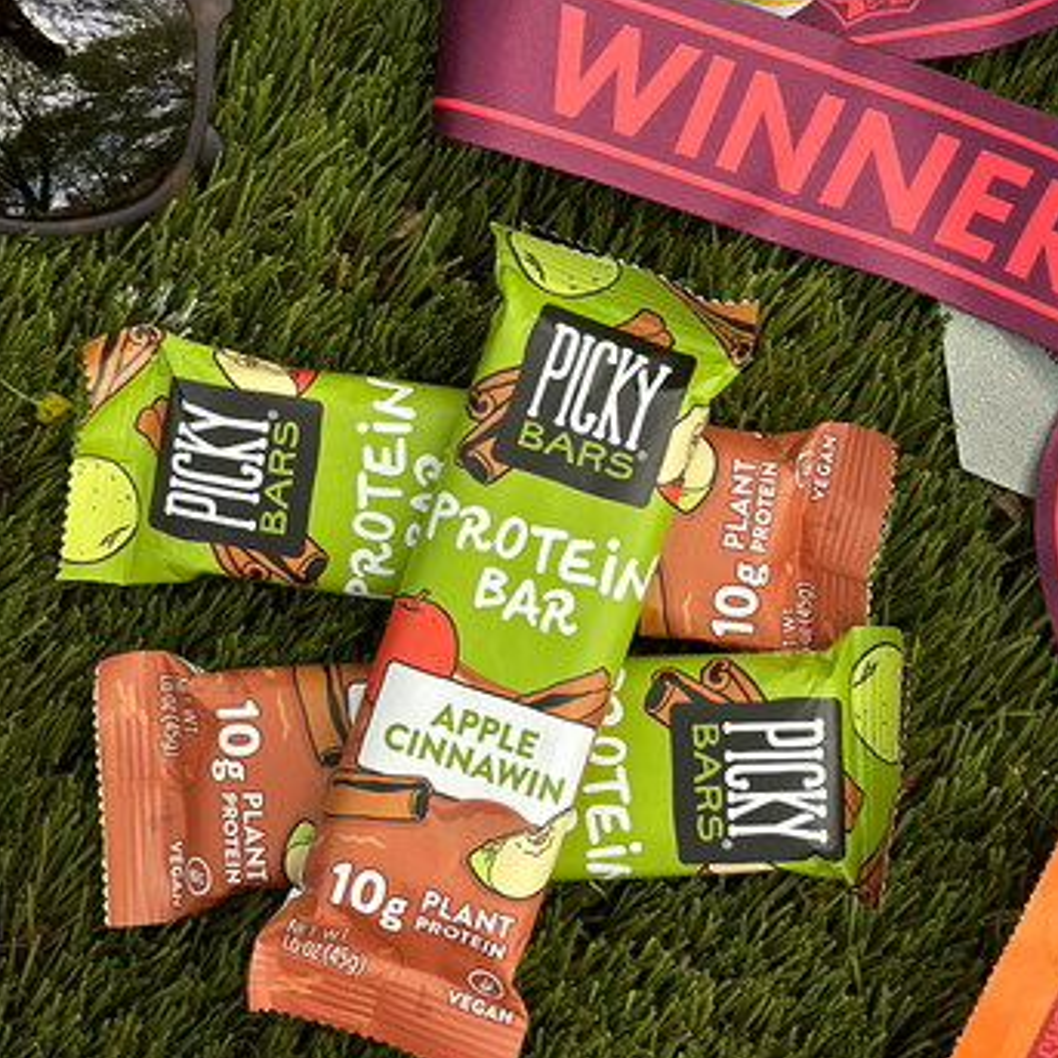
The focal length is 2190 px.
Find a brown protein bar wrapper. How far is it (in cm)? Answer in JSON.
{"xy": [501, 655], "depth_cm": 38.0}
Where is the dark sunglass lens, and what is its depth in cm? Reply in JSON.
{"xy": [50, 97], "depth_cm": 39.5}
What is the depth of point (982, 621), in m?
0.42
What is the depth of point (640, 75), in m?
0.41
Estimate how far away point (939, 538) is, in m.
0.41
